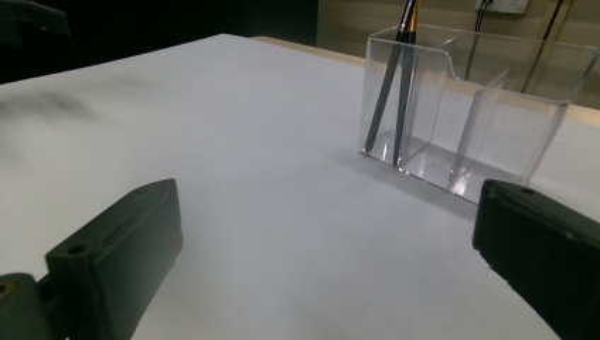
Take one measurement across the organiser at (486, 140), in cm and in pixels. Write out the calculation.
Physical span ~ 12.5 cm
Opposite edges: (363, 102), (556, 128)
Apparent span = sqrt((556 - 363)**2 + (128 - 102)**2) = 195 px
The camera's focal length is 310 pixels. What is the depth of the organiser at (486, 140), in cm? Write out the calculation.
Distance = focal length * physical span / apparent span = 310 * 12.5 / 195 = 19.9 cm
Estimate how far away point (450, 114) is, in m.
0.202
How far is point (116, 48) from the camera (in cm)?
95.4
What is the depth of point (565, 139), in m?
0.283
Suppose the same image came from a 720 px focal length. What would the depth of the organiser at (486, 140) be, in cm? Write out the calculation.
Distance = focal length * physical span / apparent span = 720 * 12.5 / 195 = 46.2 cm
